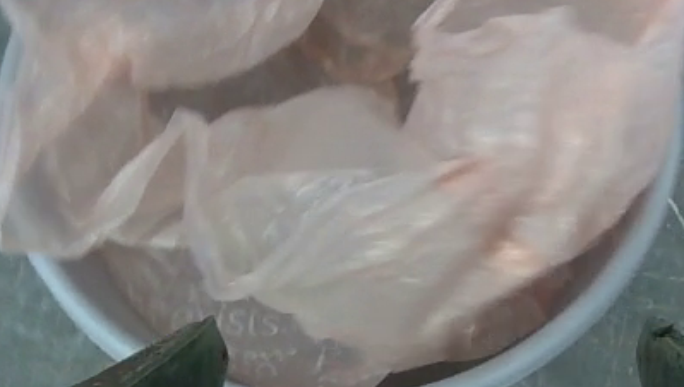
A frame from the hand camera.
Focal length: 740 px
The range from the camera to point (x=141, y=358) is 12.3 cm.
Measured from the camera, the closer of point (x=647, y=281) and point (x=405, y=192) is point (x=405, y=192).
A straight line from point (x=588, y=33) to point (x=230, y=237) would be 13.0 cm long.
Point (x=566, y=321) appears at a camera distance of 22.6 cm.
Looking through the camera, point (x=230, y=237) is about 23.9 cm away.
